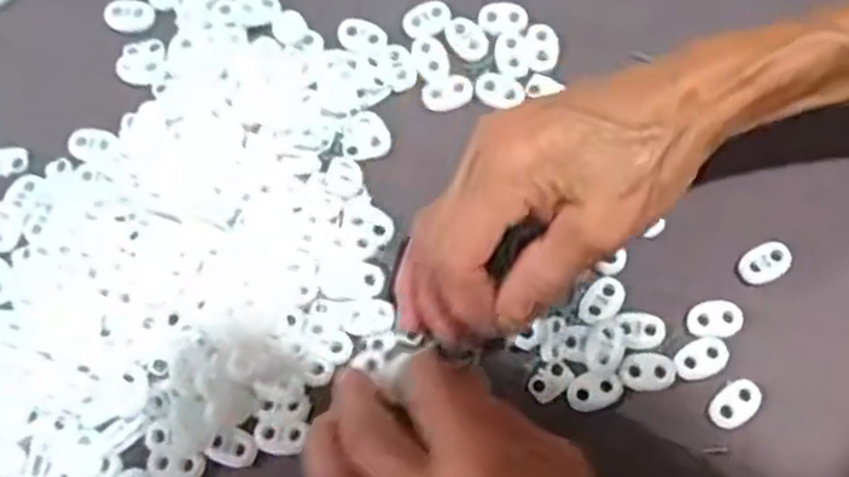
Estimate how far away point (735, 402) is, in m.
0.35
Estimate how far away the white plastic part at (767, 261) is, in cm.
36.8
